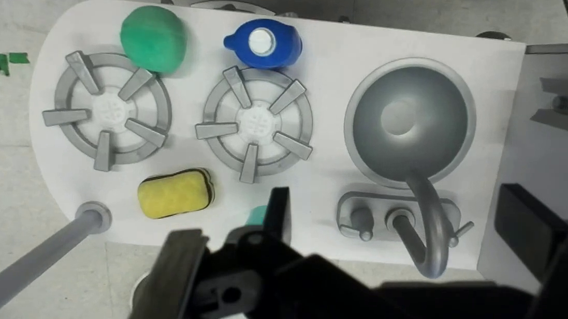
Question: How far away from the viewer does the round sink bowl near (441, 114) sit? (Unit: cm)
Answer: 46.9

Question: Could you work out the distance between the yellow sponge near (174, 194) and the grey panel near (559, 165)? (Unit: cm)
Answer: 42.5

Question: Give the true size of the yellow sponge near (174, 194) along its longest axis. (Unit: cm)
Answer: 8.8

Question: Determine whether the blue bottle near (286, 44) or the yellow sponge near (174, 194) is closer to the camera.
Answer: blue bottle

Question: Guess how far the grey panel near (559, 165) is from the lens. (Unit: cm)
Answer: 37.2

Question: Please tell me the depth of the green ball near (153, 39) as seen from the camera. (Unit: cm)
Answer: 41.4

